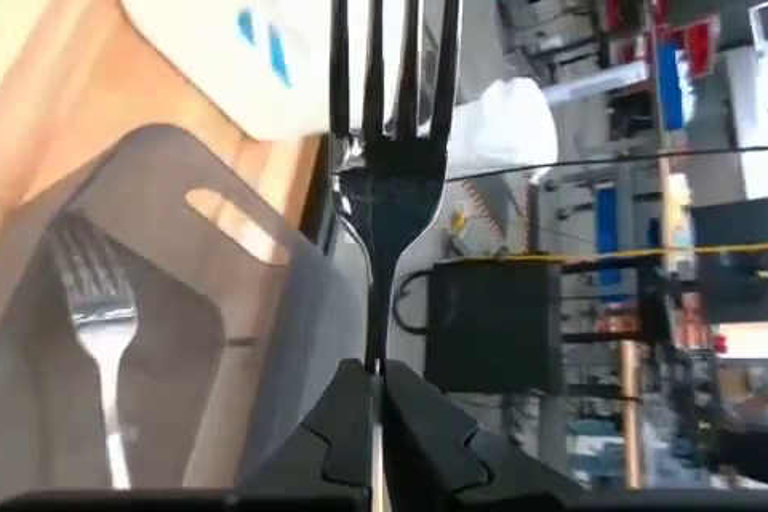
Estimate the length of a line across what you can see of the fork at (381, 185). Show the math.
Real size ≈ 2.0 cm
Edge pixels: (331, 183), (442, 189)
Size in pixels = √((442 − 331)² + (189 − 183)²) = 111 px
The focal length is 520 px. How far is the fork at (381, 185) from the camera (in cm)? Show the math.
Depth = focal length × real size ÷ size in pixels = 520 × 2.0 ÷ 111 = 9.4 cm
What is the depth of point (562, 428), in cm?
227.1
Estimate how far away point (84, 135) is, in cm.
22.7
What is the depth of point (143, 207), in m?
0.248
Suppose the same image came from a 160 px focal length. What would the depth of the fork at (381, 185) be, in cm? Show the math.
Depth = focal length × real size ÷ size in pixels = 160 × 2.0 ÷ 111 = 2.9 cm
